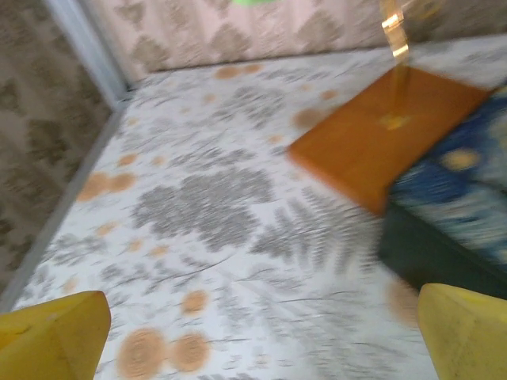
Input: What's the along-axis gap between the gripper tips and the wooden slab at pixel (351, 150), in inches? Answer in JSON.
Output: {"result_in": 9.3}
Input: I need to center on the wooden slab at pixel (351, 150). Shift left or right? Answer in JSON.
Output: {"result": "right"}
